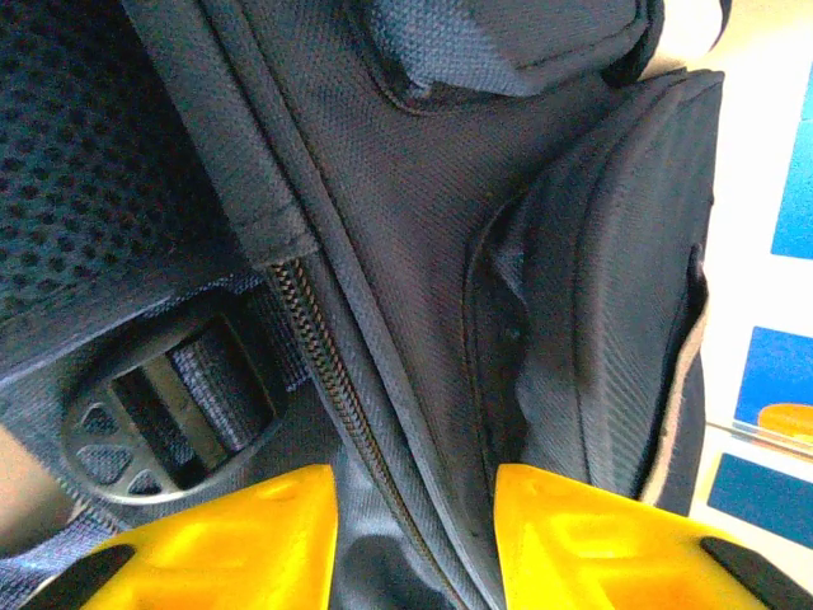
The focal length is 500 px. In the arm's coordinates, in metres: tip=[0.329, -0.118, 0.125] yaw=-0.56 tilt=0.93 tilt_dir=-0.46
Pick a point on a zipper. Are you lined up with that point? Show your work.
Zipper: pixel (318, 342)
Where the gripper would land if lowered vertically: (366, 465)
Offset right in the picture: about -0.004 m
Offset up in the picture: about 0.028 m
Picture right, in the arm's axes = (cos(yaw), sin(yaw)) = (cos(-0.56), sin(-0.56)) = (0.847, -0.531)
Picture up, in the arm's axes = (-sin(yaw), cos(yaw)) = (0.531, 0.847)
Move = offset right * picture right + offset up * picture up = -0.004 * (0.847, -0.531) + 0.028 * (0.531, 0.847) = (0.011, 0.026) m
Target = tip + move = (0.329, -0.118) + (0.011, 0.026) = (0.340, -0.092) m
Distance to move = sqrt(0.011^2 + 0.026^2) = 0.028 m
Lined up (within 0.02 m)? 0.028 >= 0.02, so no
